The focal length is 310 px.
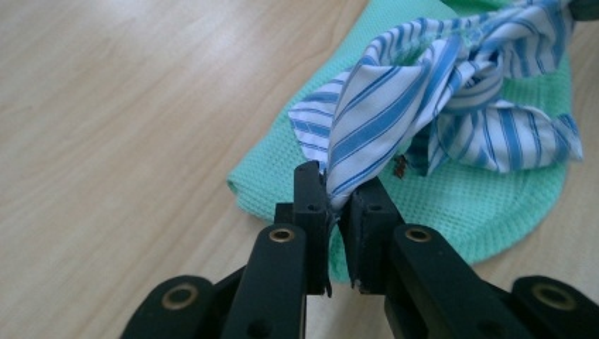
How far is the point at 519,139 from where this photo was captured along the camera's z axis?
113mm

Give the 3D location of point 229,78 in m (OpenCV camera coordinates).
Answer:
(-0.044, -0.058, 0.196)

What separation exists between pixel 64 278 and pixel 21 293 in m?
0.022

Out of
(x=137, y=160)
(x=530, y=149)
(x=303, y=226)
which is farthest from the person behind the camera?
(x=137, y=160)

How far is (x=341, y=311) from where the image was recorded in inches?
4.96

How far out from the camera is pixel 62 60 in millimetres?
229

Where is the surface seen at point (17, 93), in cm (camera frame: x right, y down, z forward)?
(-20.2, -5.4, 21.9)

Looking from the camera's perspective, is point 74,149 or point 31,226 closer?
point 31,226

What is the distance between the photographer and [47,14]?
259mm

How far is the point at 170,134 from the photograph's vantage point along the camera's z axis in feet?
0.596

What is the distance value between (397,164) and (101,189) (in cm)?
16.0

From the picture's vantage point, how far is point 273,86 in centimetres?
18.7

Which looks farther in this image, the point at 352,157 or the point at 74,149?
the point at 74,149

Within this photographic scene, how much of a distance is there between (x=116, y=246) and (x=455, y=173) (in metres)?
0.167

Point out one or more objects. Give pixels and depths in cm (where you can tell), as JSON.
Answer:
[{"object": "blue-and-white striped cloth tie", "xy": [424, 91]}, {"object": "green waffle-weave pouch", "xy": [488, 205], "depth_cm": 12.4}]

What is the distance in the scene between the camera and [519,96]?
0.501 ft

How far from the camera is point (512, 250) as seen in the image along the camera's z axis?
12.7 cm

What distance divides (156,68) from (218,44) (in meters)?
0.046
